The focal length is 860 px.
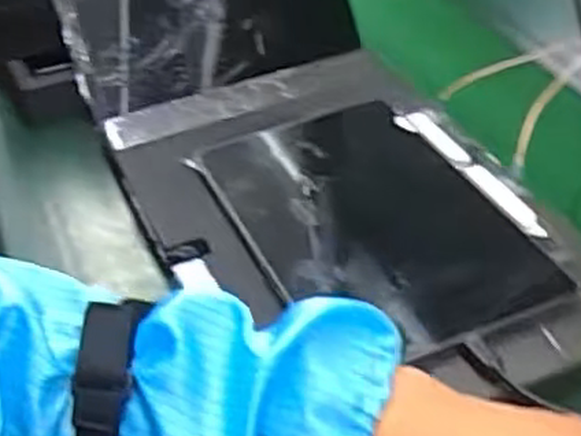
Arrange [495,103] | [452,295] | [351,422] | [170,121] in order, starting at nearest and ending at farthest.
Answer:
1. [351,422]
2. [452,295]
3. [170,121]
4. [495,103]

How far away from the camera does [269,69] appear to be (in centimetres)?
75.9

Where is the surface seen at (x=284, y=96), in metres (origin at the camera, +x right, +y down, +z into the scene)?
(-0.005, -0.103, 0.728)

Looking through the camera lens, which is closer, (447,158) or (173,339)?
(173,339)

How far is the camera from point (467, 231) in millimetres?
575

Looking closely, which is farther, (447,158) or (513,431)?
(447,158)

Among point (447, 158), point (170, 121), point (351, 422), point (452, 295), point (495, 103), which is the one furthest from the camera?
point (495, 103)

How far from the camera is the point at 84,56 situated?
28.36 inches

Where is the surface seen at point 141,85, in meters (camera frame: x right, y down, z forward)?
(-0.130, -0.115, 0.740)

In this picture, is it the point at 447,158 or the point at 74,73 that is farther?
the point at 74,73

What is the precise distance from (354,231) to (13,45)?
1.305 feet

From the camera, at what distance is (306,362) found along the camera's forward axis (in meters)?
0.360

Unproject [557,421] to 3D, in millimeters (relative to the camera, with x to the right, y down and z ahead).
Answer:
(120, 92, 395)

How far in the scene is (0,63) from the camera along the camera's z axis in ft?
2.569

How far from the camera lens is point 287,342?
359 mm

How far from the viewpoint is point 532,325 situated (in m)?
0.516

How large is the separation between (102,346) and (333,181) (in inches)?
11.50

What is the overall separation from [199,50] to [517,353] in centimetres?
39.3

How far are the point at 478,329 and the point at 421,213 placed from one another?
11.4 centimetres

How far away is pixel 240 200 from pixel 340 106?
137 mm

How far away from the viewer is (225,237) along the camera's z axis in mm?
588

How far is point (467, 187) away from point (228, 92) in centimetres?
23.5

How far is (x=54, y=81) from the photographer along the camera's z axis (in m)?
0.731
